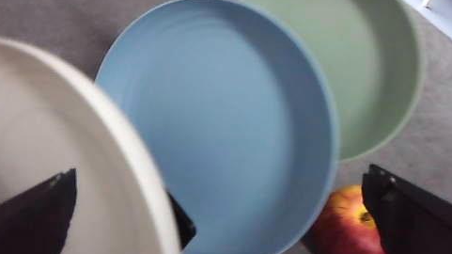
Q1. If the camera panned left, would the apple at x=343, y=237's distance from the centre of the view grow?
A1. Yes

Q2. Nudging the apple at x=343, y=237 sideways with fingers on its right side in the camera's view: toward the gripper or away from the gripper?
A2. Toward the gripper

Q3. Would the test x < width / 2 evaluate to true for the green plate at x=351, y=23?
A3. No

